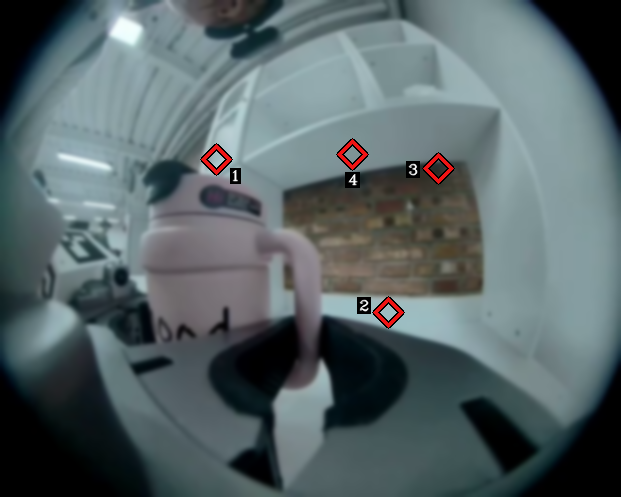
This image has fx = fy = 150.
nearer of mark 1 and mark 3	Mark 3
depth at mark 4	36 cm
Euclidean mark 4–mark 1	49 cm
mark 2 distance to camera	40 cm
